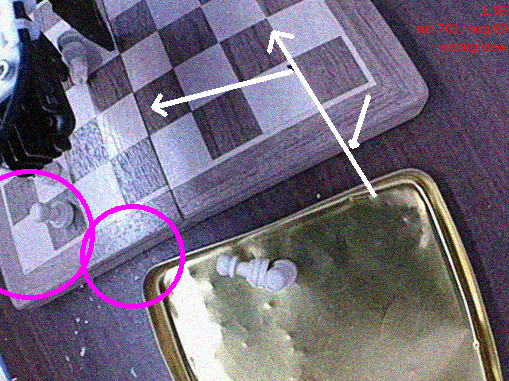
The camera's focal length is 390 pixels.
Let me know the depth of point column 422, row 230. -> About 0.195 m from the camera.
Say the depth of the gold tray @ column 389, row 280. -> 0.196 m from the camera.
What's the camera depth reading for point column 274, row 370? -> Point column 274, row 370 sits about 0.202 m away.
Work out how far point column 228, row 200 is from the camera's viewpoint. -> Roughly 0.198 m.
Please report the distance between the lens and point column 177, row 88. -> The depth is 0.208 m.
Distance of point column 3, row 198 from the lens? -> About 0.229 m from the camera.
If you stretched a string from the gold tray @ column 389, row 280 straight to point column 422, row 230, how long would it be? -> About 0.033 m apart.
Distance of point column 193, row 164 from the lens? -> Around 0.200 m.
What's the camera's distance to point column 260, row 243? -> Roughly 0.211 m.
